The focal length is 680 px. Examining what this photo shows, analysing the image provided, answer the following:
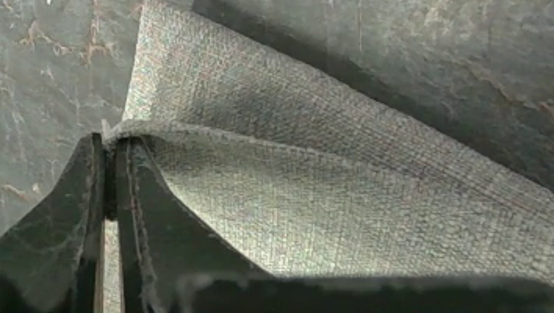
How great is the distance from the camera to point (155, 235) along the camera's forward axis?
90 millimetres

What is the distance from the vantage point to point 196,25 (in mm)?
170

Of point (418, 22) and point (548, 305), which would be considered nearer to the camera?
point (548, 305)

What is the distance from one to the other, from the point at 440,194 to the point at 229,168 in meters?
0.045

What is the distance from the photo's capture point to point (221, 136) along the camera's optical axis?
6.11 inches

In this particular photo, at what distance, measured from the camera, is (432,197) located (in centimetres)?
14.9

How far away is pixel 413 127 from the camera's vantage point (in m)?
0.152

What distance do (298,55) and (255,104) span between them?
15 mm

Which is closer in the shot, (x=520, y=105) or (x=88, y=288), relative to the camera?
(x=88, y=288)

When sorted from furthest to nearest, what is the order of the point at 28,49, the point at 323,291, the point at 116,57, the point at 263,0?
the point at 28,49, the point at 116,57, the point at 263,0, the point at 323,291

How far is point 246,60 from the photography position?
165 mm

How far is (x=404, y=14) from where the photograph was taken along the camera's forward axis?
15.0 cm

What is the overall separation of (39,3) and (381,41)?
122 mm

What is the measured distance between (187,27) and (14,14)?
9.1cm

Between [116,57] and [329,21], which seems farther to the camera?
[116,57]

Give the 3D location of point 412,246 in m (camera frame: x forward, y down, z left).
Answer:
(0.152, 0.018, -0.026)

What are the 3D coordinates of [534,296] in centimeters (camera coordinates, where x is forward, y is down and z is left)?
(3.9, 0.7, -1.2)

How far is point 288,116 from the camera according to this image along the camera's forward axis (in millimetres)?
163

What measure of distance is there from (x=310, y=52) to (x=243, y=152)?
0.030 m

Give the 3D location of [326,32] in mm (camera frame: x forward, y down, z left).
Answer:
(161, -29, -11)

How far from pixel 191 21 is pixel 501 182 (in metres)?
0.078

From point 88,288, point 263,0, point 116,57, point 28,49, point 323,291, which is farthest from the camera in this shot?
point 28,49

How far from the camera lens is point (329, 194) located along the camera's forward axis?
0.157m
